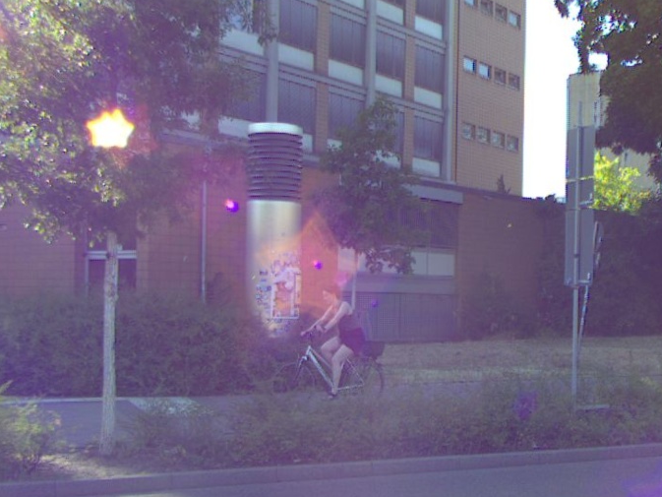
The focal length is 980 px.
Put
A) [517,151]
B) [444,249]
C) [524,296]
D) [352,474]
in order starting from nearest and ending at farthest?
[352,474] < [444,249] < [524,296] < [517,151]

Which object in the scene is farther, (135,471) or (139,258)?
(139,258)

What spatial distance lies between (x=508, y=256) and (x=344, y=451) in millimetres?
24269

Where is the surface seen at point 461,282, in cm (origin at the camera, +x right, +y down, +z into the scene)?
(431, 109, 3168)

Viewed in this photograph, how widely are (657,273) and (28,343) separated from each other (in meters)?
27.9

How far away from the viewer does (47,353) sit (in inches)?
596

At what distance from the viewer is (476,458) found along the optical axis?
32.9 feet

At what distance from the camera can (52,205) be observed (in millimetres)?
9316

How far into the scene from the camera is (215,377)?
596 inches

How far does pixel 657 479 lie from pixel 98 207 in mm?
5781

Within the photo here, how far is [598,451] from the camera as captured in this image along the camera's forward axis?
10.6m

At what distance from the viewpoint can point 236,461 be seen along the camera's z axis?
31.5 ft

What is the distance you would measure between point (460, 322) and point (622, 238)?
712 centimetres

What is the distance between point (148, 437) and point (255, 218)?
706 centimetres

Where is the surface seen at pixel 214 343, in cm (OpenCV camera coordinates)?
(-178, 146, 1541)

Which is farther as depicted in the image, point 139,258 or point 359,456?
point 139,258

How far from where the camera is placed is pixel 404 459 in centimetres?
974

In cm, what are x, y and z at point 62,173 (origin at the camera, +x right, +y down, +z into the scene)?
(-255, -67, 966)

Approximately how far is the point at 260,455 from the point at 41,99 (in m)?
3.80

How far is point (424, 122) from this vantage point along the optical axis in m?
52.0

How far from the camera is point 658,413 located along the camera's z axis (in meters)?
11.6

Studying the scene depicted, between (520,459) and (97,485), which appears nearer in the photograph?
(97,485)

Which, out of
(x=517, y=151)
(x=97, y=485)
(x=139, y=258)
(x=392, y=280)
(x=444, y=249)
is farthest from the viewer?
(x=517, y=151)
